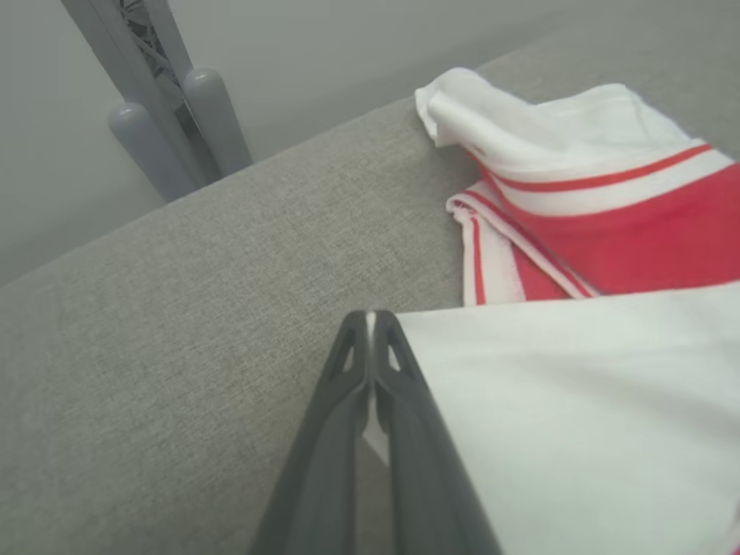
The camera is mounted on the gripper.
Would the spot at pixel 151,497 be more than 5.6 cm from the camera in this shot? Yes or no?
Yes
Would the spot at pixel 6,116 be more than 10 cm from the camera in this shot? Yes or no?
Yes
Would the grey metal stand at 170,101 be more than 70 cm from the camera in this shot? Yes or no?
No
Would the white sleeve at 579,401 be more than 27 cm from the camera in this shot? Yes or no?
No
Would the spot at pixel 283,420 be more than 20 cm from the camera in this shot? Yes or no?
No
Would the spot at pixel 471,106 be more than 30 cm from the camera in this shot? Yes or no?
No
